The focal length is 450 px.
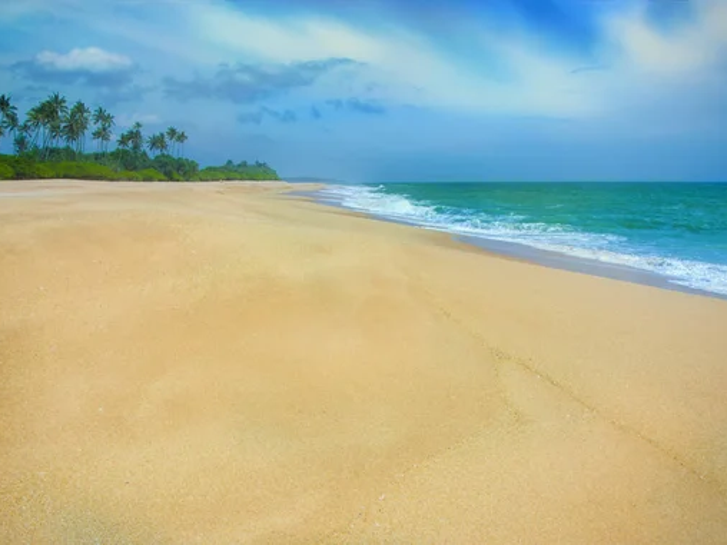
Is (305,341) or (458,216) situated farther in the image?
(458,216)

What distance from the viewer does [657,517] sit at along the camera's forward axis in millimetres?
2951

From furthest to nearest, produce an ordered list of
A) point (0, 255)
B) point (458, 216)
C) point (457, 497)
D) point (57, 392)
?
point (458, 216) → point (0, 255) → point (57, 392) → point (457, 497)

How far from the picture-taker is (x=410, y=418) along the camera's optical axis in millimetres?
3730

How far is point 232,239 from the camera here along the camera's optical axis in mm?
7467

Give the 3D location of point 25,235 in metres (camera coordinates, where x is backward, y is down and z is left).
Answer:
(-6.05, -0.52, 4.76)

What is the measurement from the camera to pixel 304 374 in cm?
419

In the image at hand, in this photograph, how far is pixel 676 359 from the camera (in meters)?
5.27

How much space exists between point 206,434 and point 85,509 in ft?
2.90

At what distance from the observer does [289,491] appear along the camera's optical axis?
114 inches

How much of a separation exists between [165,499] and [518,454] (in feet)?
8.16

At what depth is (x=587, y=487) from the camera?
10.3 ft

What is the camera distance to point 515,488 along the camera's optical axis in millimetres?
3069

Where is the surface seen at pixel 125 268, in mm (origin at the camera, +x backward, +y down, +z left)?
(-5787, -57, 3166)

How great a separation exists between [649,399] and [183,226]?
6916mm

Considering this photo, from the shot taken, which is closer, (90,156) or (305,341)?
(305,341)

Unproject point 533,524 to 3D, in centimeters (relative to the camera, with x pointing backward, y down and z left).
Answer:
(-281, 154, -103)

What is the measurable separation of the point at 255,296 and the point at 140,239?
2469mm

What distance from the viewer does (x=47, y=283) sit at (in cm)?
508

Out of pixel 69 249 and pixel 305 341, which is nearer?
pixel 305 341

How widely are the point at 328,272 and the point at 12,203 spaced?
8187mm

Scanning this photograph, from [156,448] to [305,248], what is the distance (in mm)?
4950

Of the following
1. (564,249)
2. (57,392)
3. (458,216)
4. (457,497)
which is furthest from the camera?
(458,216)
